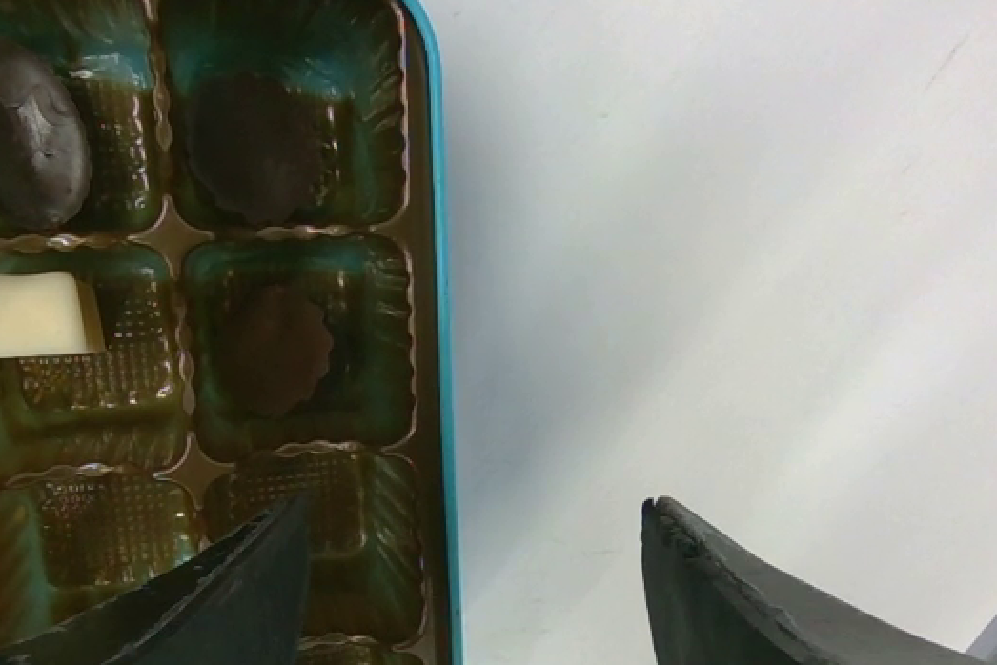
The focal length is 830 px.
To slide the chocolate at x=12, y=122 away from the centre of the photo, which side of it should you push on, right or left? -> right
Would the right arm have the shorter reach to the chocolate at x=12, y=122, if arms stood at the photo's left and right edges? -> no
